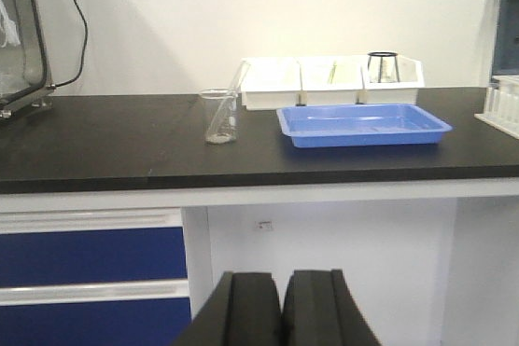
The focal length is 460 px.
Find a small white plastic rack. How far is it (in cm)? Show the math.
Position in the image: (341, 75)
Opposite edges: (243, 83), (423, 80)
Apparent size = √((423 − 243)² + (83 − 80)²) = 180 px
Real size ≈ 46.1 cm
Depth = focal length × real size ÷ apparent size = 460 × 46.1 ÷ 180 = 117.8 cm
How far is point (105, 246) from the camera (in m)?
0.82
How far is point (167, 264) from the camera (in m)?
0.84
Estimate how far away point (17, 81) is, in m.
1.12
